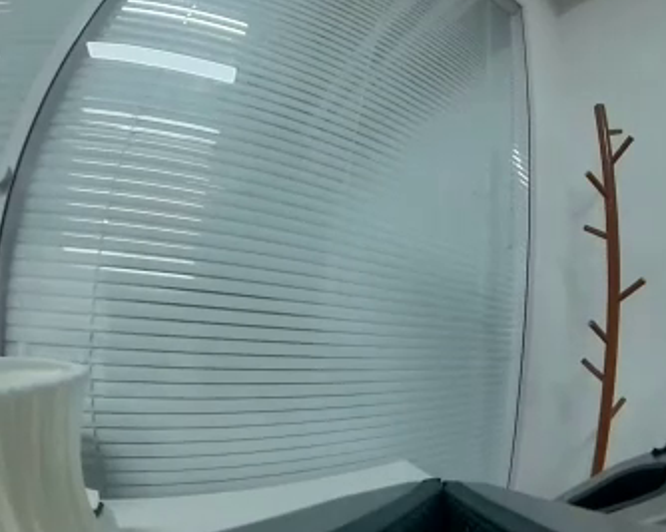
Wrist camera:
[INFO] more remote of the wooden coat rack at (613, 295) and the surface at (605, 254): the surface at (605, 254)
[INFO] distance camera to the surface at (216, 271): 0.50 m
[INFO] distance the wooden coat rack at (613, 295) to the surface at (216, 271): 0.88 m
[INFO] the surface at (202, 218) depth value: 0.51 m
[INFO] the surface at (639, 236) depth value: 0.61 m
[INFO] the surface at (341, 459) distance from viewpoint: 0.51 m
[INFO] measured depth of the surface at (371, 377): 0.56 m
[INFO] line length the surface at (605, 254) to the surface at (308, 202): 0.90 m
